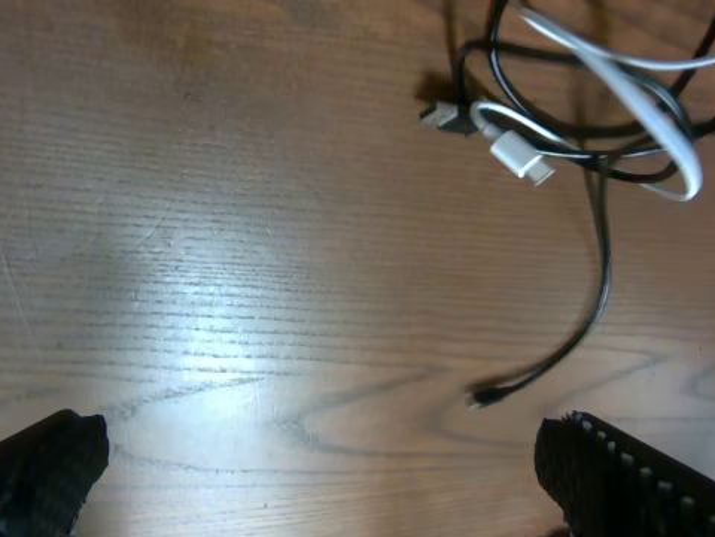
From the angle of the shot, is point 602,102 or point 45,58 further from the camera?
point 602,102

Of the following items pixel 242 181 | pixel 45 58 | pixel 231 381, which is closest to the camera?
pixel 45 58

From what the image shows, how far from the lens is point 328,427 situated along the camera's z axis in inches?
11.93

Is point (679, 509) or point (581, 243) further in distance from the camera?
point (581, 243)

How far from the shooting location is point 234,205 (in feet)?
0.73

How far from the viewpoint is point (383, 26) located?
20.8 centimetres

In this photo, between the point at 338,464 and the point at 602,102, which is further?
the point at 338,464

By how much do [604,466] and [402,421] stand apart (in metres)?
0.25

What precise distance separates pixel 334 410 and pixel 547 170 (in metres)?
0.18

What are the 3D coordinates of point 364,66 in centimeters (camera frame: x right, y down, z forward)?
(0.3, -8.9, 21.3)

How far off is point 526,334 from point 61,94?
0.29 metres

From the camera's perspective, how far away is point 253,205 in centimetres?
22.5

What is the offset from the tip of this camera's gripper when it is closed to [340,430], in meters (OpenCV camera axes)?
(-0.004, 0.069, 0.213)

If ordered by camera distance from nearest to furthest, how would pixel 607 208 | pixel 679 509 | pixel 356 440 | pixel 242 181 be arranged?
pixel 679 509, pixel 242 181, pixel 607 208, pixel 356 440

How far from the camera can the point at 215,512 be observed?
306mm

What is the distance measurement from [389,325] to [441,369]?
5.5 cm

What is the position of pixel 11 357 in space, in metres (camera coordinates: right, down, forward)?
(-0.165, 0.042, 0.218)

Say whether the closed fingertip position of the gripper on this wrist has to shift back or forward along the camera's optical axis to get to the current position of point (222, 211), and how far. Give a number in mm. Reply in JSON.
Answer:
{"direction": "forward", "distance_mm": 126}

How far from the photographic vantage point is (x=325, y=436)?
1.004 ft

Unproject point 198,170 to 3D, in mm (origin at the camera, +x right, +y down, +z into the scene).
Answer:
(-70, -43, 210)

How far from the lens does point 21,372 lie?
223 mm

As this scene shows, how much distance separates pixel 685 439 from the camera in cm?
44.7

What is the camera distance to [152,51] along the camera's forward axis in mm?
184

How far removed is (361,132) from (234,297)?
102 millimetres

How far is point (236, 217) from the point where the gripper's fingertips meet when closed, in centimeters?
15.0

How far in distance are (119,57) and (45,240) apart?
0.09 meters

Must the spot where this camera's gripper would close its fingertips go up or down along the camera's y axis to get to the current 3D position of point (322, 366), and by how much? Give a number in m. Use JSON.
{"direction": "down", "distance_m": 0.023}
